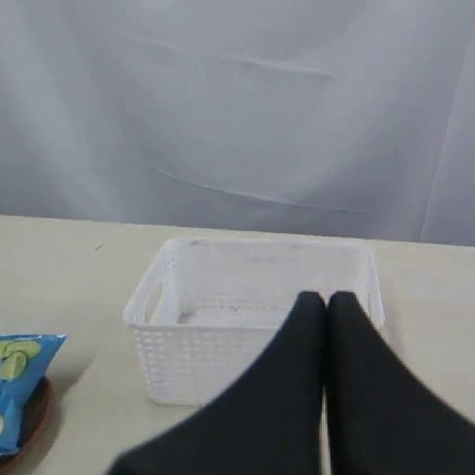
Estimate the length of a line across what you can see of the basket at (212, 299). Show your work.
True span ≈ 23.3 cm
Opposite edges: (134, 338), (374, 263)
Span in pixels = √((374 - 134)² + (338 - 263)²) = 251 px
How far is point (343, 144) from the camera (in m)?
1.063
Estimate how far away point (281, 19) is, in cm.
97.6
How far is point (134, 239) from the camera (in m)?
0.740
